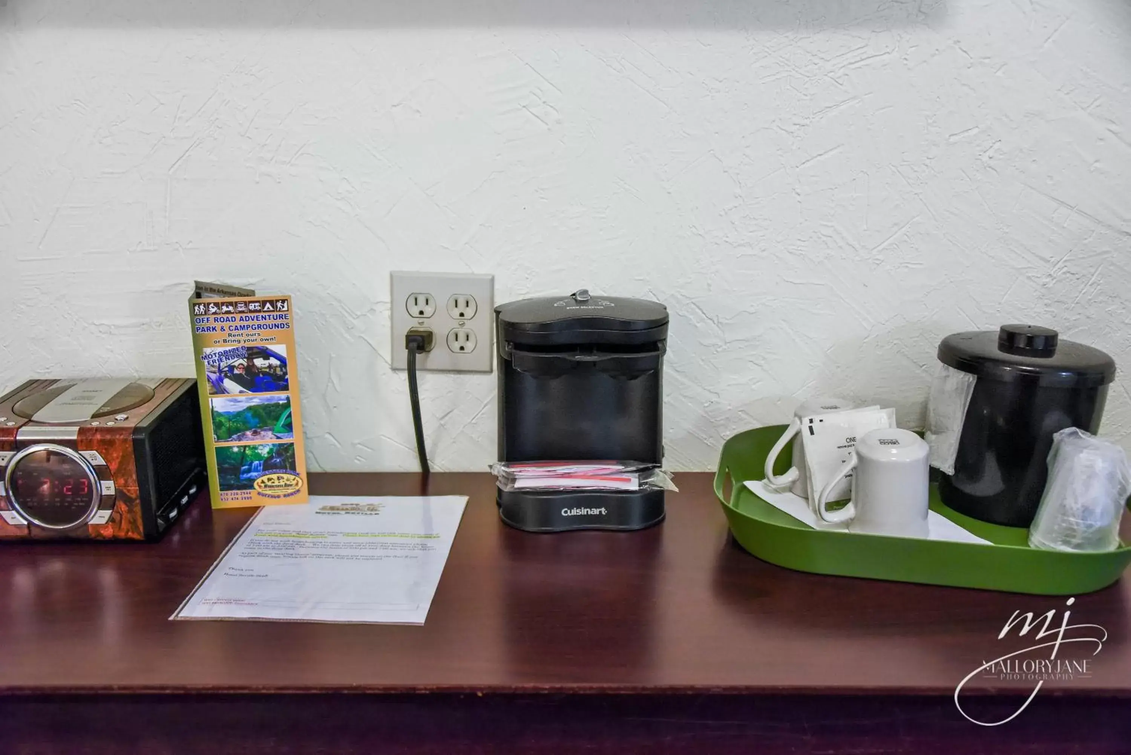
distance from the brochure with yellow border seen at (248, 397) to the black cuisinart coffee maker seen at (581, 404) - 356 mm
distance from the white ceramic mug seen at (883, 485) to the black power cord seen at (414, 395) - 522 mm
distance from the surface at (43, 144) to the white napkin on tray seen at (809, 515) - 929 mm
distance from the surface at (297, 107) to the surface at (358, 100) - 68 mm
the brochure with yellow border seen at (248, 397) observed depth - 1158 mm
measured depth of the white napkin on tray seen at (809, 515) - 1128 mm
